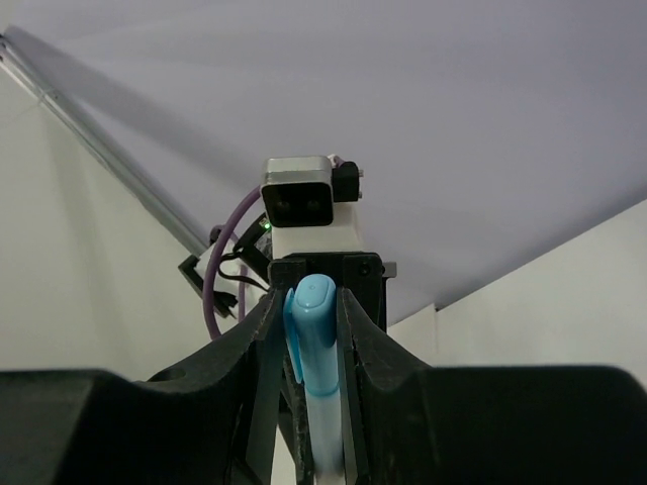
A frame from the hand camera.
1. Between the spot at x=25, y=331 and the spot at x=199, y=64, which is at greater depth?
The spot at x=25, y=331.
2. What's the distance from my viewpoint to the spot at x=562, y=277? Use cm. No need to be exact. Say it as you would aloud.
Fifty-nine centimetres.
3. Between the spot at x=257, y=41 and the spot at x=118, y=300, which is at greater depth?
The spot at x=118, y=300.
